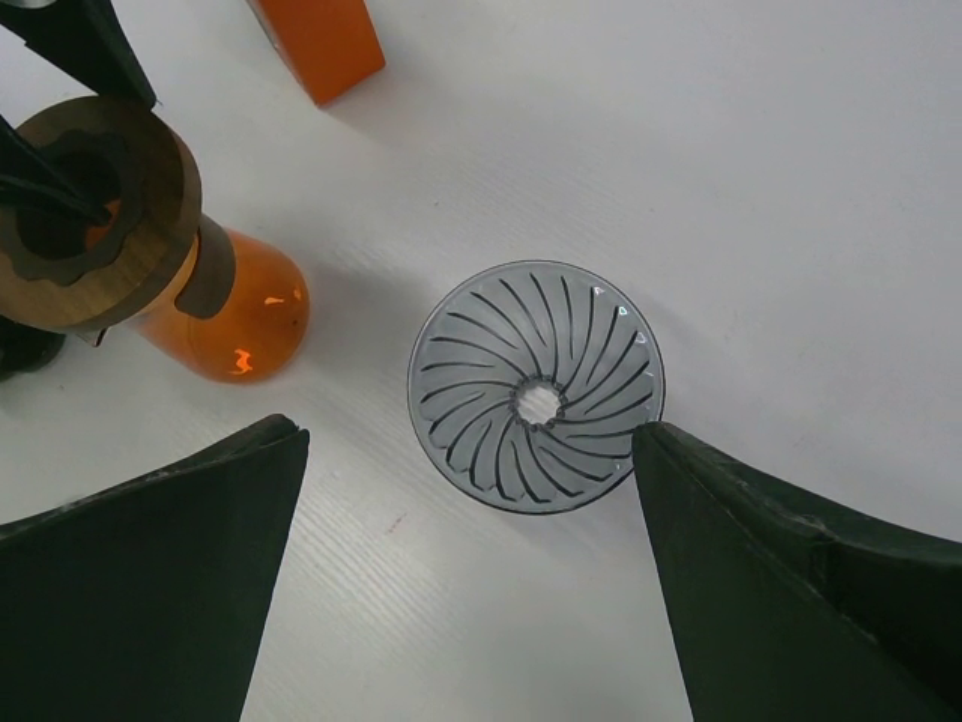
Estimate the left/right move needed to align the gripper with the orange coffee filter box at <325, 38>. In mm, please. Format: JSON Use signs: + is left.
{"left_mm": 88}
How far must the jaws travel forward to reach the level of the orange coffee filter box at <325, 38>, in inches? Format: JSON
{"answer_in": 11.2}
